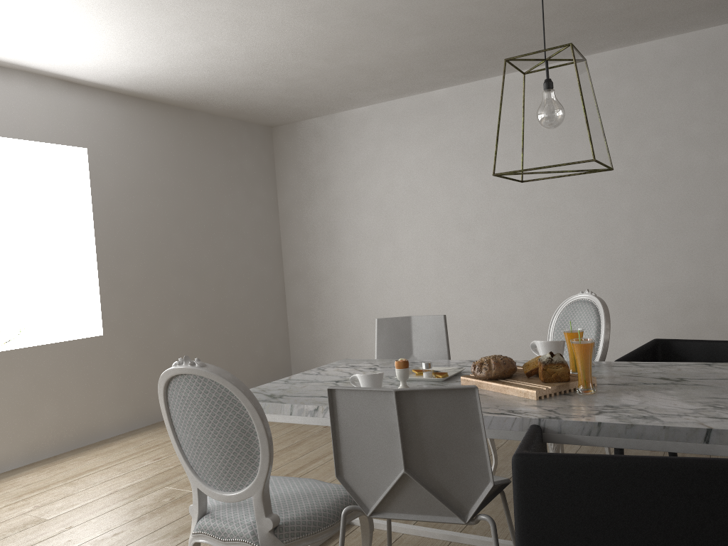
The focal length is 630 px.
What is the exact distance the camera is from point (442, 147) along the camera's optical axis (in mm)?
5081

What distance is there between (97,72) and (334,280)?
8.46 feet

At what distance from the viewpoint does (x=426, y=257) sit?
5202mm

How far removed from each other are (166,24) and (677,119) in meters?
3.27

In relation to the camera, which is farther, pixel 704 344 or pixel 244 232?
pixel 244 232

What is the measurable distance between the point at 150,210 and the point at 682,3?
3.72m

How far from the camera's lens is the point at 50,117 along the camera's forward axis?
401 cm

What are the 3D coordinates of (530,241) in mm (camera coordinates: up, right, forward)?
(239, 1254, 4762)

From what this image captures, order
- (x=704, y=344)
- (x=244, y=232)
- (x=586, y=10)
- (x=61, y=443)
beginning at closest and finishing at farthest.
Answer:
(x=704, y=344) < (x=586, y=10) < (x=61, y=443) < (x=244, y=232)

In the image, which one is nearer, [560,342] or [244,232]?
[560,342]

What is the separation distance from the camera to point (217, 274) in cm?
520

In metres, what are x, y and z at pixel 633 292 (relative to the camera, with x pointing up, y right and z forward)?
(-0.14, 1.88, 4.41)

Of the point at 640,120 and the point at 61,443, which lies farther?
the point at 640,120

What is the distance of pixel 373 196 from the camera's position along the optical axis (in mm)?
5429

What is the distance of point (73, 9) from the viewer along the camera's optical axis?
121 inches

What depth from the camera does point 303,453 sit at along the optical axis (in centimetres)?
351

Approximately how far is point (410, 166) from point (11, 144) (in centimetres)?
289

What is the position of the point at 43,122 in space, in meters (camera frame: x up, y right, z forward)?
(0.95, -2.02, 3.97)

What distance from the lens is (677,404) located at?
5.58 ft

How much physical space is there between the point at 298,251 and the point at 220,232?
0.85 metres

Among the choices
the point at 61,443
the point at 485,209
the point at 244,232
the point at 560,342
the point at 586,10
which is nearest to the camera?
the point at 560,342

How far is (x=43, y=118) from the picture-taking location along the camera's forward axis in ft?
13.0

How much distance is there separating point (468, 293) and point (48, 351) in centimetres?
303
